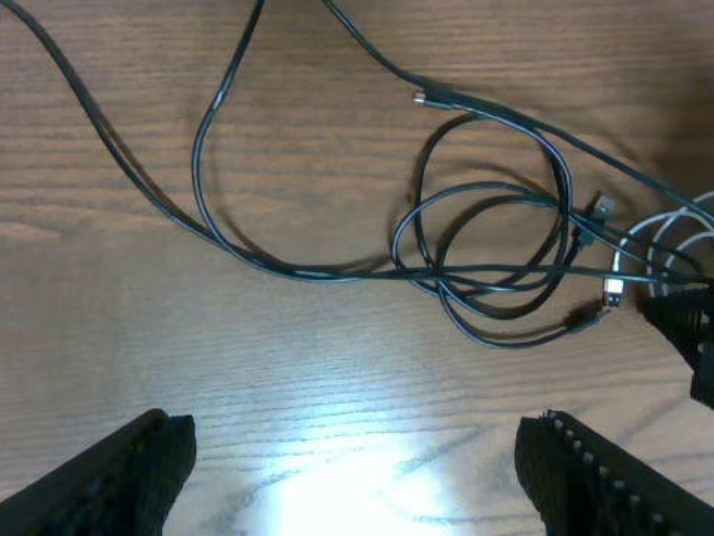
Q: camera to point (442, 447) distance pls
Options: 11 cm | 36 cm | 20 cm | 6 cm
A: 36 cm
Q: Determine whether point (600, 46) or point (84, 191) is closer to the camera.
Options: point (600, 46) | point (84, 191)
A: point (84, 191)
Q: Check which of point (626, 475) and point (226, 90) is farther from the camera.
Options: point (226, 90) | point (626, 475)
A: point (226, 90)
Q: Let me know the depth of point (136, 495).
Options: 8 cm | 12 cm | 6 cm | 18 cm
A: 8 cm
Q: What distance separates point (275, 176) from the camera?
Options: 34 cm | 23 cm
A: 34 cm
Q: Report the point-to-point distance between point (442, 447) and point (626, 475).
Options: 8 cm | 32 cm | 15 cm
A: 32 cm
